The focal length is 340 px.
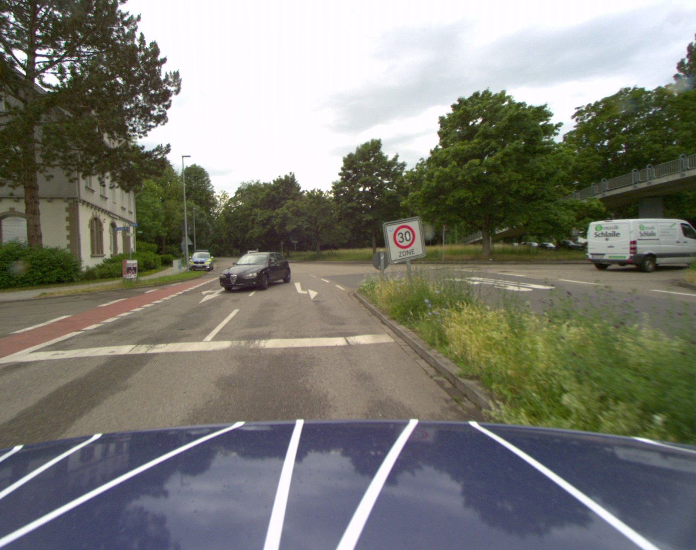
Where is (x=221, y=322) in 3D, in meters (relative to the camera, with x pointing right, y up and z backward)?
(-2.93, -1.09, -7.42)

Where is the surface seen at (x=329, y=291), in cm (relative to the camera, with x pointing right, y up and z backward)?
(-83, -60, -1274)

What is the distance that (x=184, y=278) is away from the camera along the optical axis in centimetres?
1855

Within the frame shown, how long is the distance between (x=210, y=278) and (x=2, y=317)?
11.1 m

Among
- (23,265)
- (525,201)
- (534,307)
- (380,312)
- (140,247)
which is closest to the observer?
(380,312)

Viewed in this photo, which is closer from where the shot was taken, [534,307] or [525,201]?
[534,307]

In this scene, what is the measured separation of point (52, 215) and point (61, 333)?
48.0 ft

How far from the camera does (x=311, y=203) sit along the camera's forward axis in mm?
40670

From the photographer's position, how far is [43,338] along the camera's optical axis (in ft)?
21.0

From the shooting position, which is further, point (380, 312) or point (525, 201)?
point (525, 201)

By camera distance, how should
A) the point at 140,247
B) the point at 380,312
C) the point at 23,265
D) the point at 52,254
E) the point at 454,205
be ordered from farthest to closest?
the point at 140,247 → the point at 454,205 → the point at 52,254 → the point at 23,265 → the point at 380,312

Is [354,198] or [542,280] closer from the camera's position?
[542,280]

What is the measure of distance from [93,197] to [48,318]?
14933 millimetres

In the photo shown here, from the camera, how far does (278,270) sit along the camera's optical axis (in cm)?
1378

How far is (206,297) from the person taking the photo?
38.6ft

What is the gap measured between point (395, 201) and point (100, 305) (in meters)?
25.8

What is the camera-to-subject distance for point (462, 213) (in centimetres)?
2818

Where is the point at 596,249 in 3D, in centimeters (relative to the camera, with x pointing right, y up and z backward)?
(1102, 122, -1709)

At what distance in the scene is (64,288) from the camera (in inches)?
562

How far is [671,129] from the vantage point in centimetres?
3098

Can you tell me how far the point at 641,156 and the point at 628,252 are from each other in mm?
21319

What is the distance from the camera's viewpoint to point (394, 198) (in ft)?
102

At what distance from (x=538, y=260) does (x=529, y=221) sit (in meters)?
3.21
